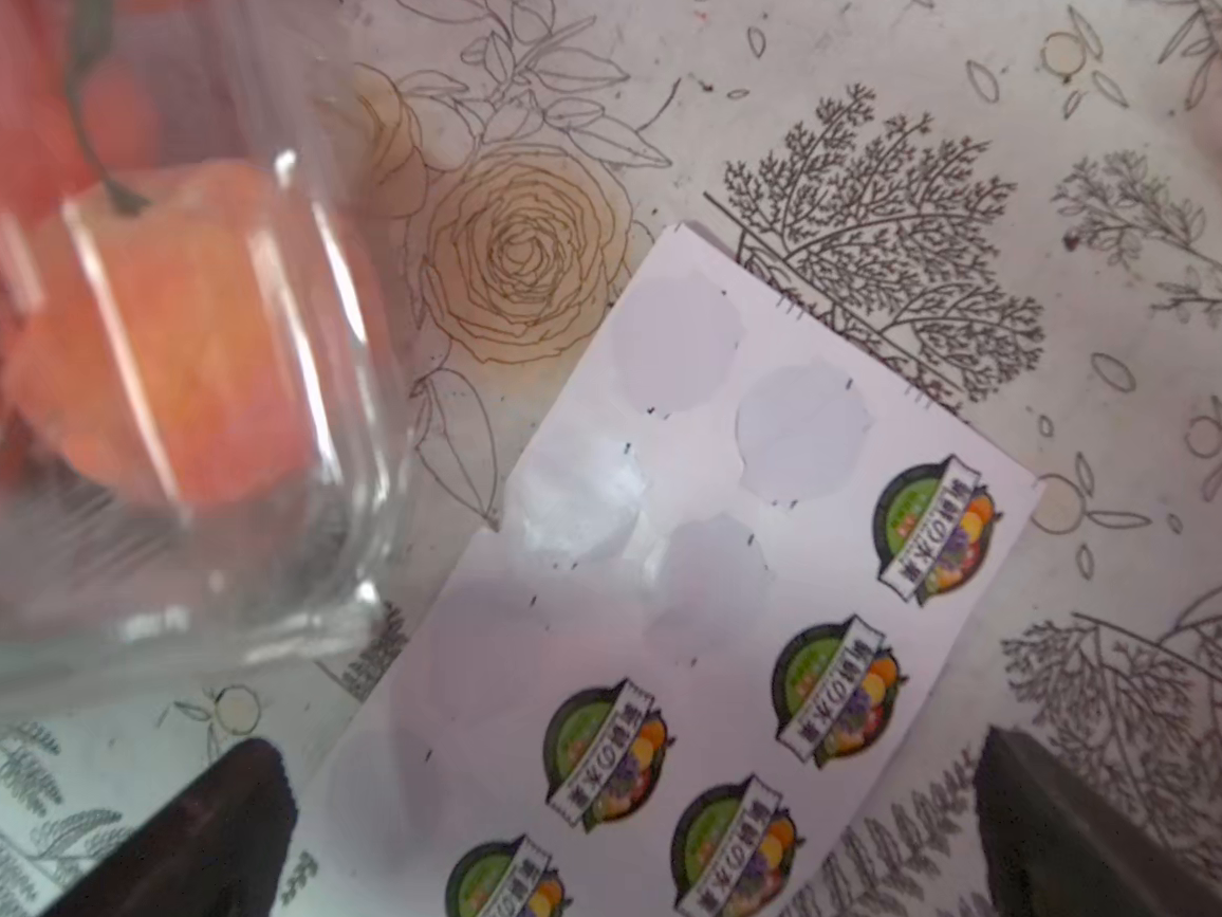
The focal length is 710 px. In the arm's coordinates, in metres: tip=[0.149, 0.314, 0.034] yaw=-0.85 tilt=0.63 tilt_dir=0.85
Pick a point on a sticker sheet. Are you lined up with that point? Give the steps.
Sticker sheet: at (610, 758)
Going straight down, the gripper lands at: (647, 728)
Offset right in the picture ≈ -0.006 m
Offset up in the picture ≈ -0.004 m
Picture right, in the arm's axes = (cos(yaw), sin(yaw)) = (cos(-0.85), sin(-0.85)) = (0.660, -0.751)
Picture up, in the arm's axes = (-sin(yaw), cos(yaw)) = (0.751, 0.660)
Move = offset right × picture right + offset up × picture up = -0.006 × (0.660, -0.751) + (-0.004) × (0.751, 0.660) = (-0.007, 0.002) m
New position = tip + move = (0.149, 0.314) + (-0.007, 0.002) = (0.142, 0.316) m
Distance to move = √((-0.007)² + 0.002²) = 0.007 m
Lined up (within 0.02 m)? 0.007 < 0.02, so yes
